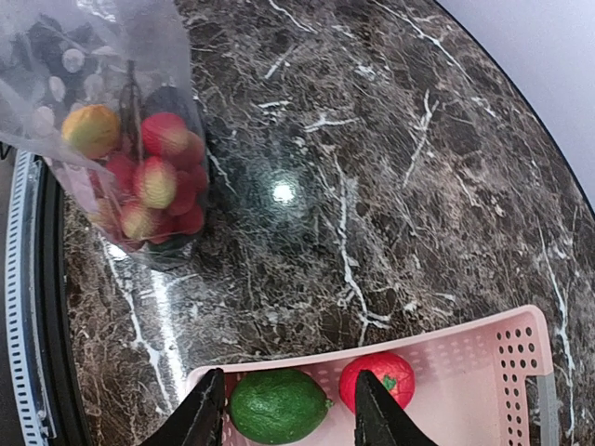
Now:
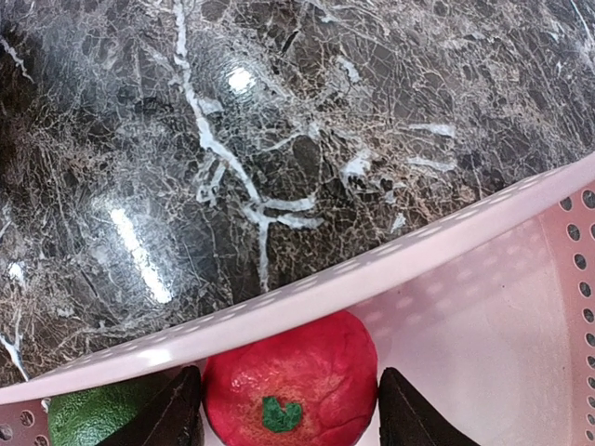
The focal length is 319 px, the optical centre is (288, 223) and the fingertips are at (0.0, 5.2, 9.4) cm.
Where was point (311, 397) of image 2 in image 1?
[398, 378]
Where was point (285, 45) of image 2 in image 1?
[392, 243]
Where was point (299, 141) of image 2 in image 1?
[389, 291]
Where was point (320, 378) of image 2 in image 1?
[402, 372]
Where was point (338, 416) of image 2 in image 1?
[405, 389]
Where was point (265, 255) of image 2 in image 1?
[363, 336]
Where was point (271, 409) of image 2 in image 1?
[386, 379]
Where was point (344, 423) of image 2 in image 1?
[406, 392]
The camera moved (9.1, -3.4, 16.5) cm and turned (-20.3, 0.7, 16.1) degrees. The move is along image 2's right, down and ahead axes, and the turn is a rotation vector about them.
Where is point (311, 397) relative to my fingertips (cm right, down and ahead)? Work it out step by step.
Match in image 1: (398, 378)
Lens distortion: too large to triangulate
Depth ≈ 7.7 cm
Right of the camera ≈ 0.6 cm
Down from the camera ≈ 4.7 cm
Offset = (right, down, depth) − fingertips = (0.6, 4.7, 7.7) − (0.0, 5.2, 9.4) = (0.6, -0.5, -1.7) cm
Between the fingers? maybe
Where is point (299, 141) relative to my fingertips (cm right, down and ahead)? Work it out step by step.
Match in image 1: (389, 291)
Lens distortion: too large to triangulate
Depth ≈ 13.8 cm
Right of the camera = (x − centre x) × depth ÷ focal length = (299 − 288) × 13.8 ÷ 319 = 0.5 cm
Down from the camera = (y − centre y) × depth ÷ focal length = (141 − 223) × 13.8 ÷ 319 = -3.5 cm
Offset = (right, down, depth) − fingertips = (0.5, -3.5, 13.8) − (0.0, 5.2, 9.4) = (0.5, -8.7, 4.4) cm
Between the fingers? no
